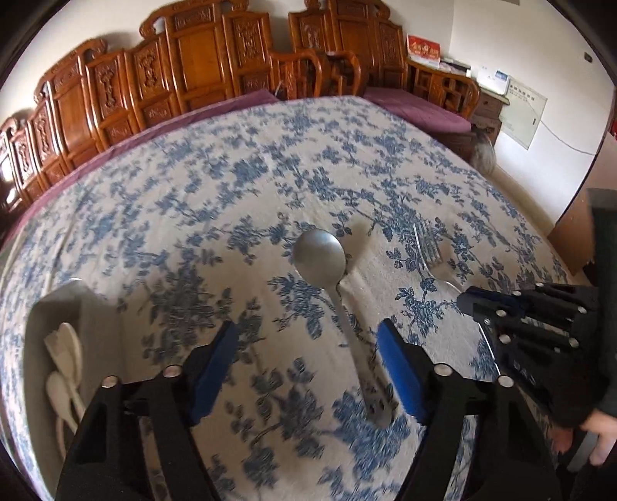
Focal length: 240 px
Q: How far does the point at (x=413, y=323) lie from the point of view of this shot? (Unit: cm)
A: Roughly 16.8 centimetres.
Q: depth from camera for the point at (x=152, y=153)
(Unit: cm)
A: Approximately 35.7 centimetres.
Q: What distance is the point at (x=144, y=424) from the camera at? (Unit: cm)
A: It's roughly 11.6 centimetres from the lens.
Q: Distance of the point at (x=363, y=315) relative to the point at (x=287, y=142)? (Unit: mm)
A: Estimated: 288 millimetres.
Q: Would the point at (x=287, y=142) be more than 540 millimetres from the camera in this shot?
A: No
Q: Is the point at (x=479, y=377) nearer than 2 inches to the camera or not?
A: No
